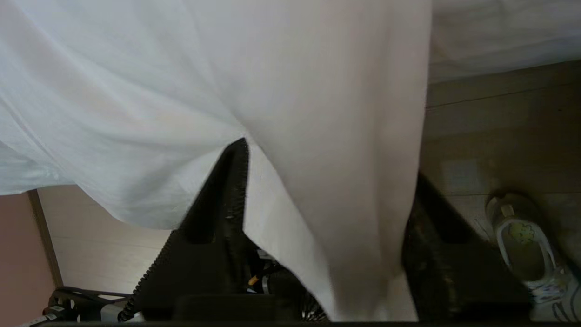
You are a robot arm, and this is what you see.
How much farther from the viewer is pixel (86, 206) than pixel (492, 160)? Give it in centimetres. Just the number.
75.3
Compare the depth of pixel (97, 261) and the wooden floor at (504, 113); which is closer to the camera?
wooden floor at (504, 113)
Which is farther from the spot the photo was taken from, pixel (110, 243) or pixel (516, 86)?
pixel (110, 243)
How far are pixel (492, 160) and the wooden floor at (504, 113) from each other? Give it in centimetres. Just the number.
10.3
what depth is pixel (563, 224) at
Give it in centimetres. Just the number.
62.0
